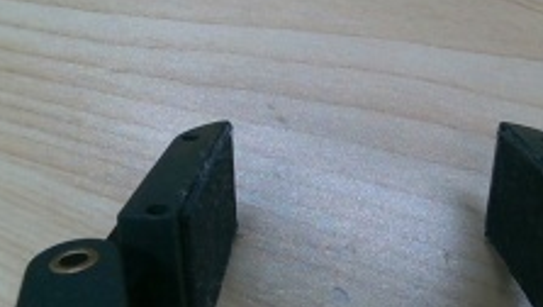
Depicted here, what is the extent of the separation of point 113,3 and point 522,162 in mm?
110

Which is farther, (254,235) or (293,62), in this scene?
(293,62)

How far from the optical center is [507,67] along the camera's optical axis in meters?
0.123

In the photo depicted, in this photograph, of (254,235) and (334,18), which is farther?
(334,18)

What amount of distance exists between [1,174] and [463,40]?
0.366 feet

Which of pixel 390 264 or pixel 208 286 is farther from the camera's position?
pixel 390 264

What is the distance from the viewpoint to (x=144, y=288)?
71 millimetres

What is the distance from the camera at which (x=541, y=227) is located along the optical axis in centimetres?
7.5

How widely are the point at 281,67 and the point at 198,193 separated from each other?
0.061 m

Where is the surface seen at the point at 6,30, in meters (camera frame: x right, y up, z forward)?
(-0.067, 0.031, 0.141)

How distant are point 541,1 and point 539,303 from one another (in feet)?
0.298

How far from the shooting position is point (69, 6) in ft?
0.470

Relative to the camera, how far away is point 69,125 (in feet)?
0.410

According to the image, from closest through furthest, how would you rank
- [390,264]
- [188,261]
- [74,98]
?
[188,261] → [390,264] → [74,98]

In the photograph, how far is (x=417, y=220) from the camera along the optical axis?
107 mm

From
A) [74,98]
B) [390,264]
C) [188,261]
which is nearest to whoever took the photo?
[188,261]

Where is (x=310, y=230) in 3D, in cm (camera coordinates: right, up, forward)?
(0.8, -1.6, 10.8)

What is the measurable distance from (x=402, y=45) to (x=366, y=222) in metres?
0.048

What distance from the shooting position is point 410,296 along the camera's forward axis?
10.0 cm

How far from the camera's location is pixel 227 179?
0.092 m

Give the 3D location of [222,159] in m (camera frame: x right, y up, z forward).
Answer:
(-0.008, -0.001, 0.089)

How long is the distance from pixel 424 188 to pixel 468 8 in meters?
0.054

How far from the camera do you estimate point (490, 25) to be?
0.130 m
